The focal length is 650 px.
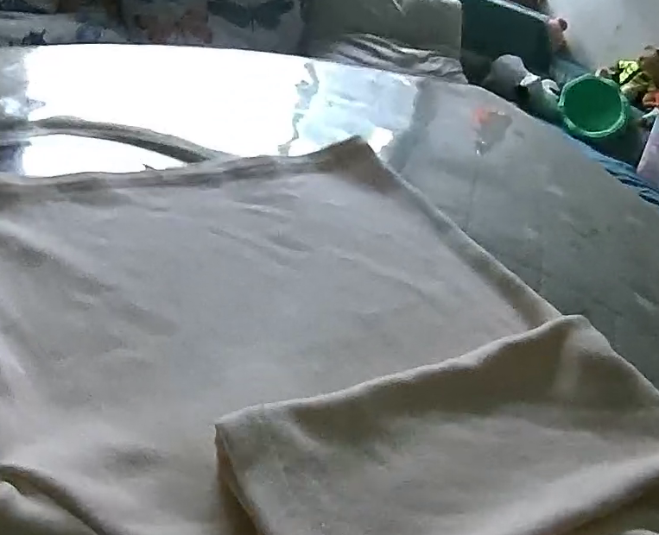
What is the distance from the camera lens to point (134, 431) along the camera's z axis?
0.653 feet

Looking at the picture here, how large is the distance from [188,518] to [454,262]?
0.228m

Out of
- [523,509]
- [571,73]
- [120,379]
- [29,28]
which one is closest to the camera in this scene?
[523,509]

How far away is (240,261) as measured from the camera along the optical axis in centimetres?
30.2

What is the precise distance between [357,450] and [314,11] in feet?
6.423

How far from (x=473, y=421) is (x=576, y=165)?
50.7 centimetres

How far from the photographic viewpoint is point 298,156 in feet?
1.365

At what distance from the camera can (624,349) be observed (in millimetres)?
353

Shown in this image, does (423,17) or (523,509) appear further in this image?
(423,17)

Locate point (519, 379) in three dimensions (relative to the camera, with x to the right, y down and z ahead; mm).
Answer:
(80, 45, 259)

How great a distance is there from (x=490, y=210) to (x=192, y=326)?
0.272m

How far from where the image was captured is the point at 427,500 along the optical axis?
7.49 inches

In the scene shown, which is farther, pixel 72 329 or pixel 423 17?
pixel 423 17

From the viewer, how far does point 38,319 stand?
23.3cm

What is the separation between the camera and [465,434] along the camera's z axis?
22.2 centimetres

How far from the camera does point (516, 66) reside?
90.38 inches

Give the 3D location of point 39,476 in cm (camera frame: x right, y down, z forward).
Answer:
(-8.2, 5.6, 16.1)
